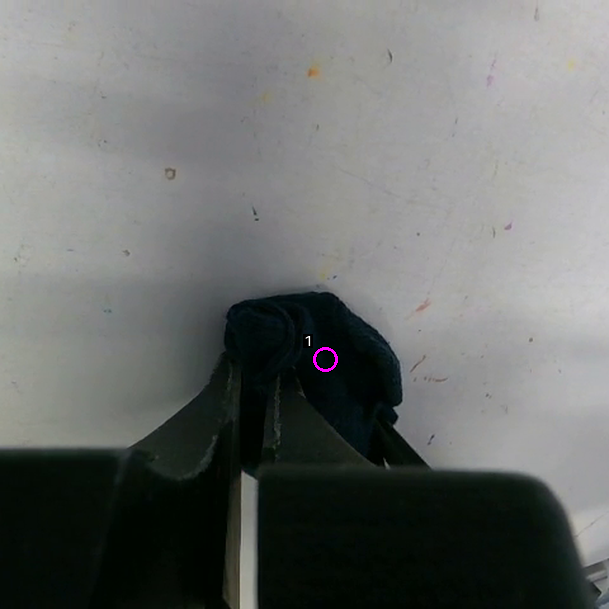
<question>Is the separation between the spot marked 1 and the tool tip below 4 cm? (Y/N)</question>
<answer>Y</answer>
